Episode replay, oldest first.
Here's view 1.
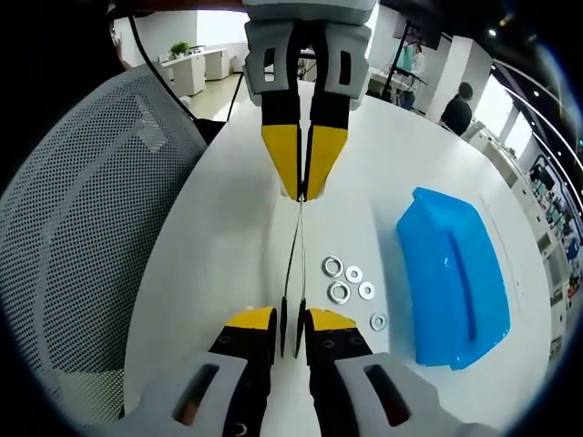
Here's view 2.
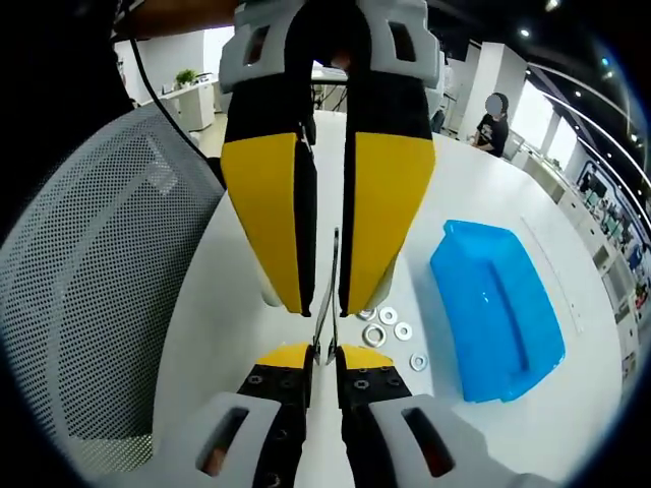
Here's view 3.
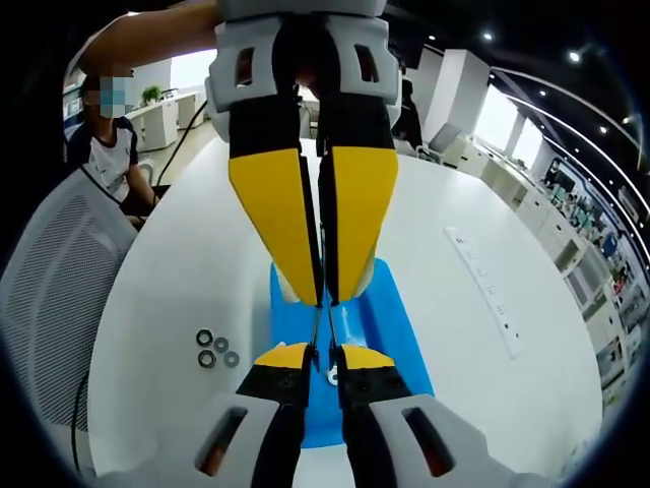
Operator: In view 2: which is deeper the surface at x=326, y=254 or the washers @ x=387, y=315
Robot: the surface at x=326, y=254
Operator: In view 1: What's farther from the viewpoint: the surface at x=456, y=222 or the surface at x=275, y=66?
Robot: the surface at x=456, y=222
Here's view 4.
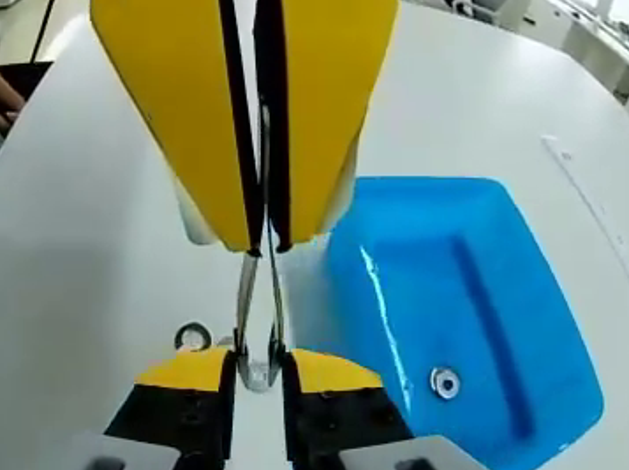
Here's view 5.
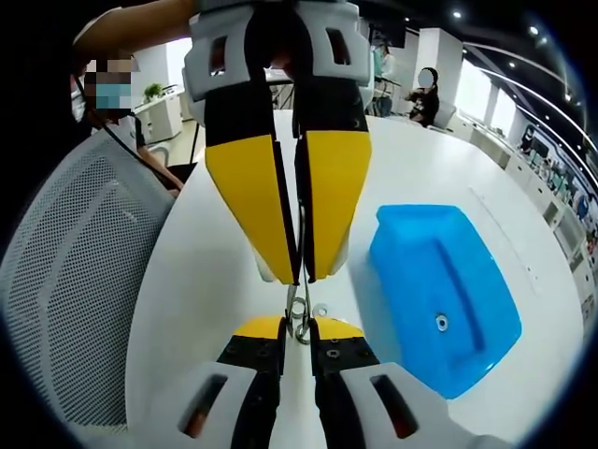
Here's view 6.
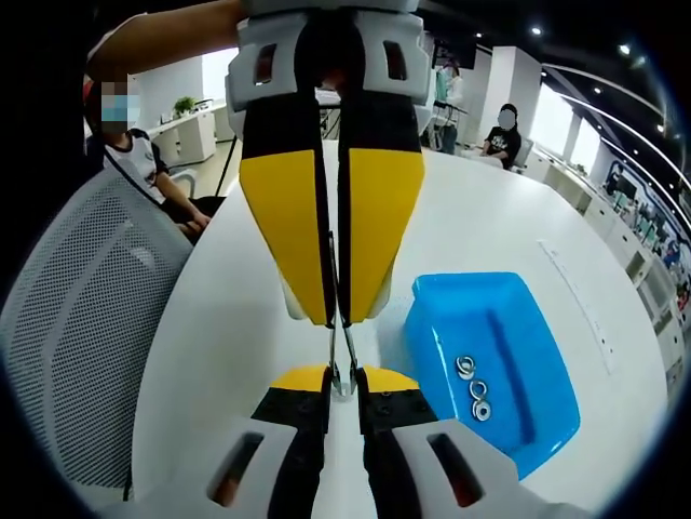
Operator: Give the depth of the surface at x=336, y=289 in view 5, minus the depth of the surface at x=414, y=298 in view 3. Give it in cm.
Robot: -9.7 centimeters
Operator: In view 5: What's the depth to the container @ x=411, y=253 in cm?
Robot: about 19.3 centimeters
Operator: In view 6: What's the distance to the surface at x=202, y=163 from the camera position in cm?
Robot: about 240.7 centimeters
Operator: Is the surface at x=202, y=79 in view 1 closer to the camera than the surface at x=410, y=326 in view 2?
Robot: no
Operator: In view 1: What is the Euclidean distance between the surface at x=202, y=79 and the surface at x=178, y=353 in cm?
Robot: about 363.5 centimeters
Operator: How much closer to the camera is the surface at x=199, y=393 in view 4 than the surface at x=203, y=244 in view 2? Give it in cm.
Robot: 11.2 centimeters
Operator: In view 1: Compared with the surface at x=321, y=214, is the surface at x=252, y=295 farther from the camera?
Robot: no
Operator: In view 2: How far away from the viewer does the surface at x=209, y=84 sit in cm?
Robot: about 209.6 centimeters
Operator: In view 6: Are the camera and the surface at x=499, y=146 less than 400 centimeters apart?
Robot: yes
